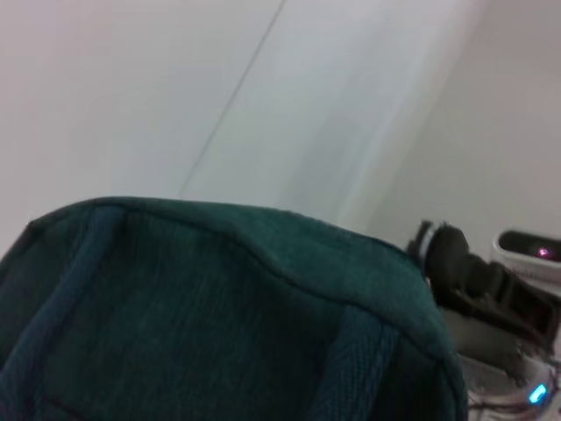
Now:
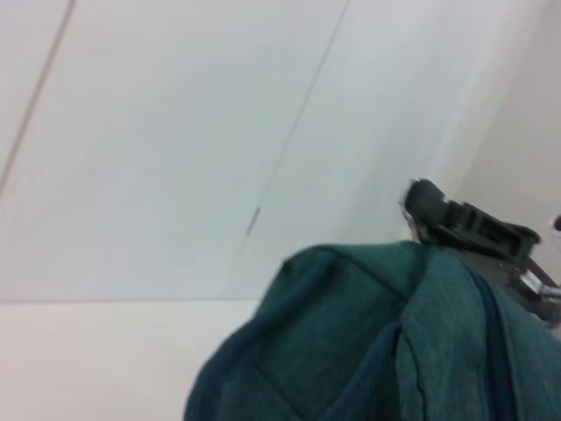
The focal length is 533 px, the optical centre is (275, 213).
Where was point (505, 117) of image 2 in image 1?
[420, 133]
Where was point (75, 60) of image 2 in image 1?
out of view
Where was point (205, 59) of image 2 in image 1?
[105, 26]
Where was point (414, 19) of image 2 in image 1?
[339, 21]
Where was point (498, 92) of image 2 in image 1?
[415, 108]
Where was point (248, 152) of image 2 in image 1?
[153, 139]
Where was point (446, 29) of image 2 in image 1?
[371, 37]
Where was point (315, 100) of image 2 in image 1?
[231, 91]
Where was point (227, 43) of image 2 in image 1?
[133, 12]
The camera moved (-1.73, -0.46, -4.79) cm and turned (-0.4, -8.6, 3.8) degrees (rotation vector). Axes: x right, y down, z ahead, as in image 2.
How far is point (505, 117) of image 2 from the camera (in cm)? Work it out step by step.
Same point in image 1: (420, 133)
Lens distortion: small
Corrected for the turn = (420, 133) rotated by (0.4, 8.6, -3.8) degrees = (504, 112)
Disparity in y = 112 − 117 = -5 px, too small to triangulate
Depth ≈ 154.6 cm
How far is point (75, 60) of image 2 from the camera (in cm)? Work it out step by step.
Same point in image 1: out of view, so can't triangulate
Depth ≈ 42.2 cm
